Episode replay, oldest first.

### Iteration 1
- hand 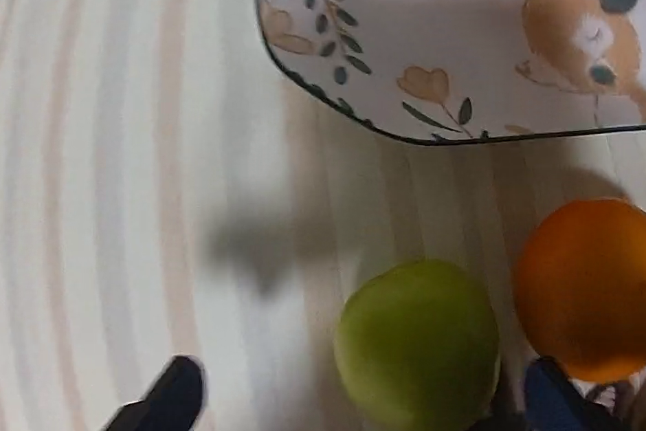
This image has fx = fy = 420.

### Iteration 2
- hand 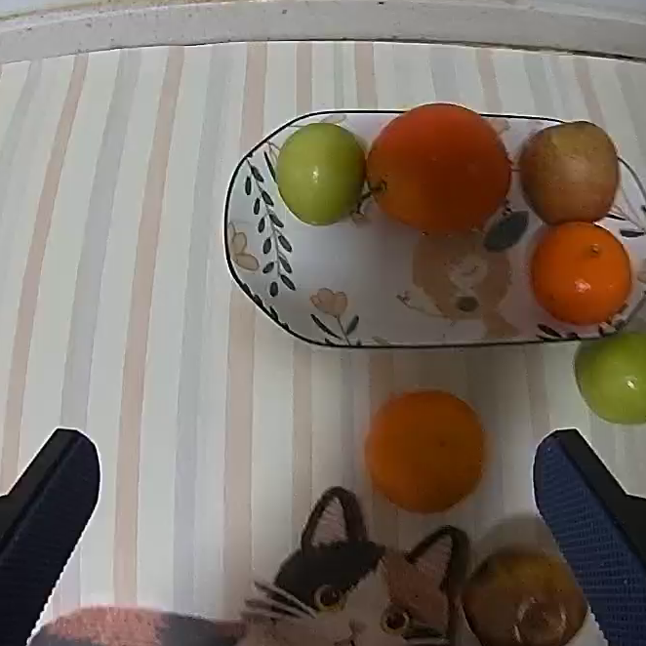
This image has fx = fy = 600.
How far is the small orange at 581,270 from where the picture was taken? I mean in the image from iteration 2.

Estimated at 29.8 cm.

